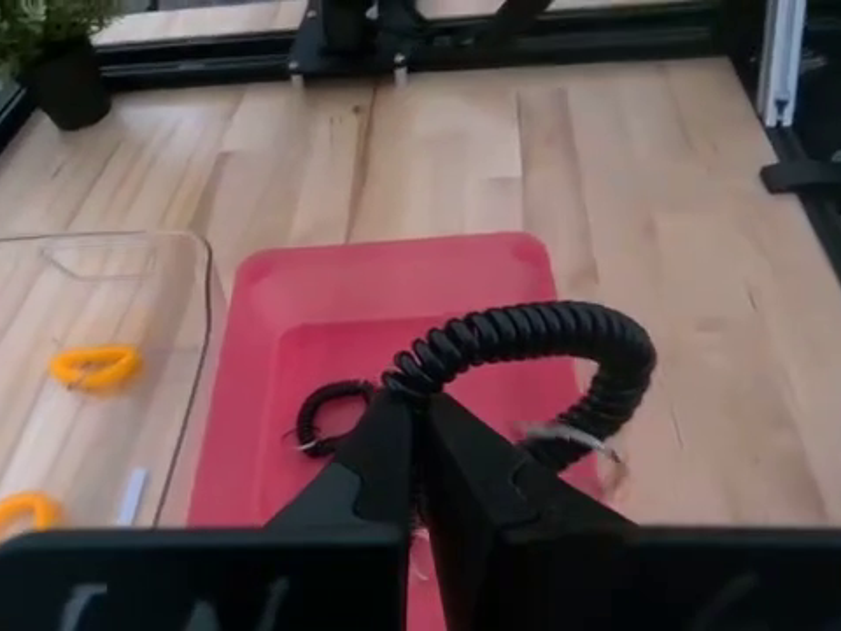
Question: Compute the real length of the orange keychain near (91, 368). In cm, please. Tell me briefly.
Answer: Somewhere around 6.3 cm.

Question: Would you say the orange keychain near (91, 368) or the black coiled keychain near (540, 330) is farther from the camera? Tell me briefly.
Answer: Looks like the orange keychain.

Question: Could you estimate how far the pink tray near (333, 305) is from the camera (cm)? Answer in a sentence.
Answer: It's 39.1 cm away.

